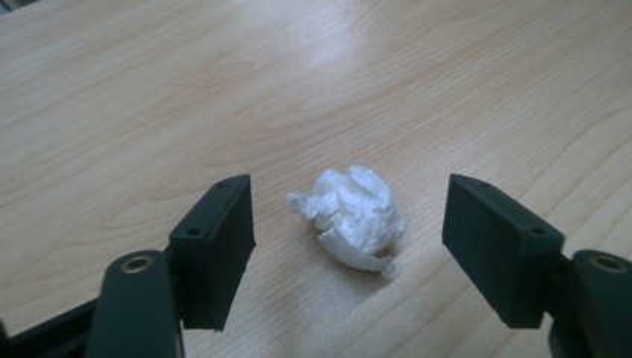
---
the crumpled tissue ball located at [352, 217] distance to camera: 10.9 cm.
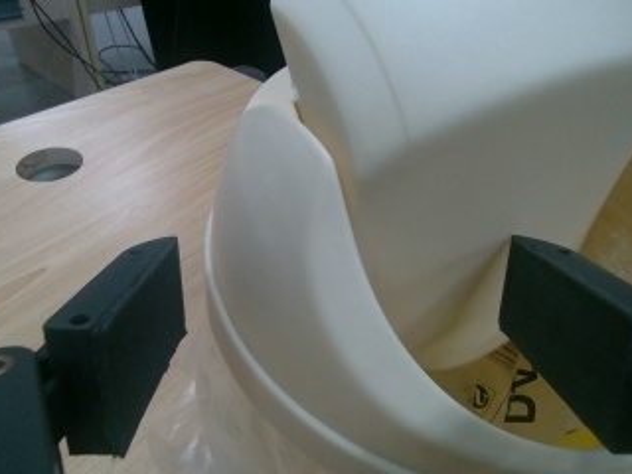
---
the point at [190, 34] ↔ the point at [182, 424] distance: 135.9 cm.
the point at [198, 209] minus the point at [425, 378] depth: 25.3 cm.
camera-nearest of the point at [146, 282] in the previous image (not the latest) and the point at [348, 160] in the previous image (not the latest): The point at [146, 282] in the previous image (not the latest).
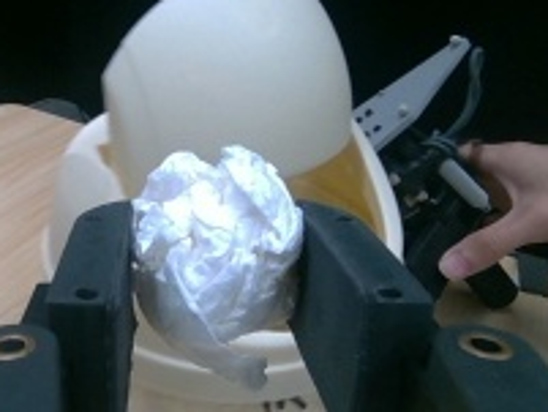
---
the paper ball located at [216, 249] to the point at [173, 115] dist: 8.6 cm.
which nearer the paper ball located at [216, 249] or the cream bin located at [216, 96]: The paper ball.
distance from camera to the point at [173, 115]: 16.9 cm.
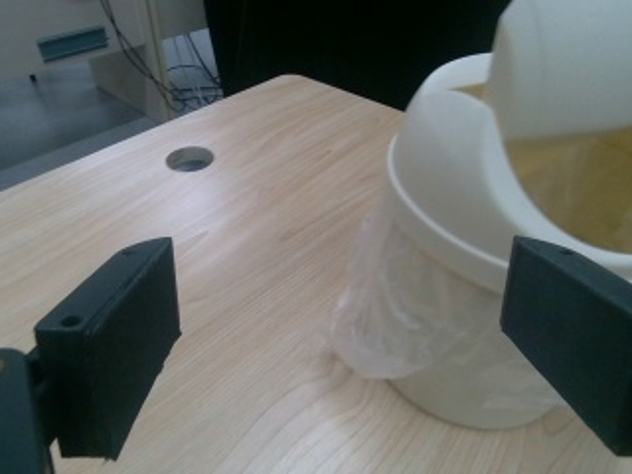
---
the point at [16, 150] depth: 154.4 cm.
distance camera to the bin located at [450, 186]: 16.7 cm.
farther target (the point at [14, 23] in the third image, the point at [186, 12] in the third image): The point at [14, 23] in the third image.
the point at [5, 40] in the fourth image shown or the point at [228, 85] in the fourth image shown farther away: The point at [228, 85] in the fourth image shown.
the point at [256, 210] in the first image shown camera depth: 14.4 cm.
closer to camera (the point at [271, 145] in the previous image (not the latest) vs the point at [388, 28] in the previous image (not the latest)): The point at [271, 145] in the previous image (not the latest).
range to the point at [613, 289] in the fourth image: 7.6 cm.
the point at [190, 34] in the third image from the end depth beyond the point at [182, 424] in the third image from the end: 110.4 cm.
